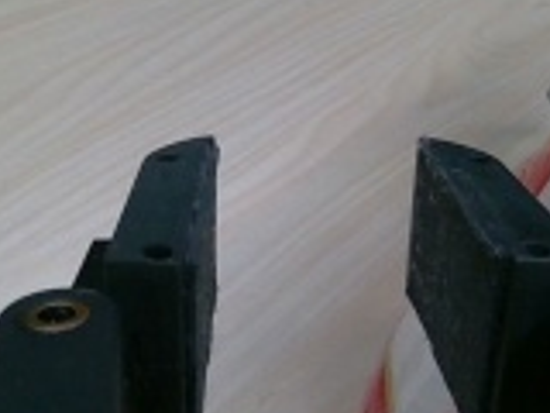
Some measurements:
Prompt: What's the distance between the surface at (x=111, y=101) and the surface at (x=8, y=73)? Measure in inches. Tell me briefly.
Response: Just about 2.0 in.

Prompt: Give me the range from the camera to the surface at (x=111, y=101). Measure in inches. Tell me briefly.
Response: 14.2 in, roughly.

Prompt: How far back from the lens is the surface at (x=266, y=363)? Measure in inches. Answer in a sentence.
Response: Its depth is about 11.2 in.

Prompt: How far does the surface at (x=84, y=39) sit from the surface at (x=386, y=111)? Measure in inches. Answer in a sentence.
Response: That's roughly 6.4 in.

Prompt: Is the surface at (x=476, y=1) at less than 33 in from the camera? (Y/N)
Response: Y

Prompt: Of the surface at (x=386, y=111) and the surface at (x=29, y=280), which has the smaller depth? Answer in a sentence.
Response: It's the surface at (x=29, y=280).

